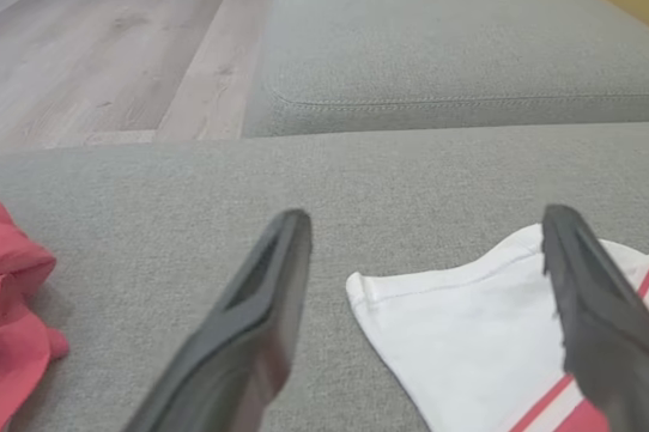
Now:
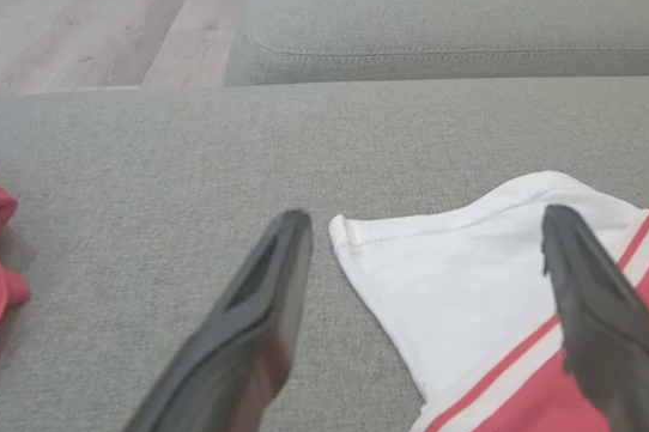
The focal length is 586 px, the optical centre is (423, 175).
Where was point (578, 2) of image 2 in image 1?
[585, 49]
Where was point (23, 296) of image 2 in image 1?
[63, 351]
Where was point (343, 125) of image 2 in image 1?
[361, 177]
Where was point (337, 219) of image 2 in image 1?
[354, 276]
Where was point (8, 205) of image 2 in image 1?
[48, 262]
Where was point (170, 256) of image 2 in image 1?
[201, 311]
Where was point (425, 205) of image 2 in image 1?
[443, 257]
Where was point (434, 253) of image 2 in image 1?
[453, 305]
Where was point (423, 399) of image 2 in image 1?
out of view
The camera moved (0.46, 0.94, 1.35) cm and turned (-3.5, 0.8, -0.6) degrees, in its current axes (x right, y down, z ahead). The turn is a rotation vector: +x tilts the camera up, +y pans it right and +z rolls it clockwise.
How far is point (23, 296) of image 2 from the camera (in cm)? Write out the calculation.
In image 1: (63, 351)
Lens distortion: too large to triangulate
Depth by eye: about 23.6 cm
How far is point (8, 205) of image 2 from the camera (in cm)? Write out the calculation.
In image 1: (48, 262)
Lens distortion: too large to triangulate
Depth by eye: about 25.6 cm
